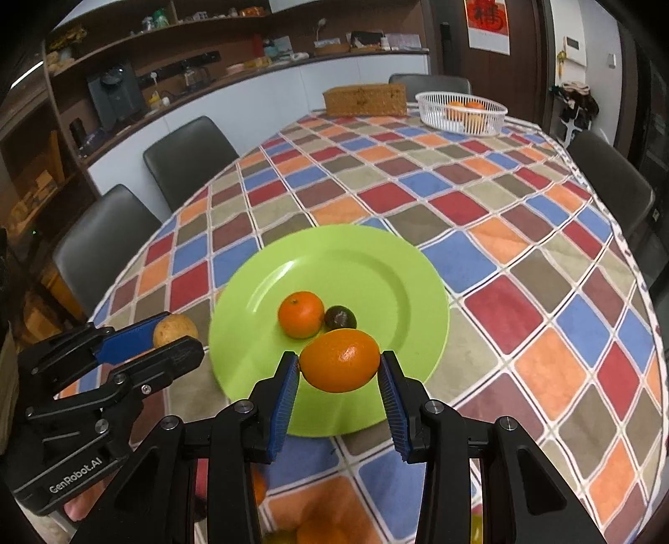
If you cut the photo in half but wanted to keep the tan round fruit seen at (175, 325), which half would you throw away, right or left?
right
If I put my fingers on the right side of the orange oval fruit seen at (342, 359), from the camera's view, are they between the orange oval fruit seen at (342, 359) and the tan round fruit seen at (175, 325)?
no
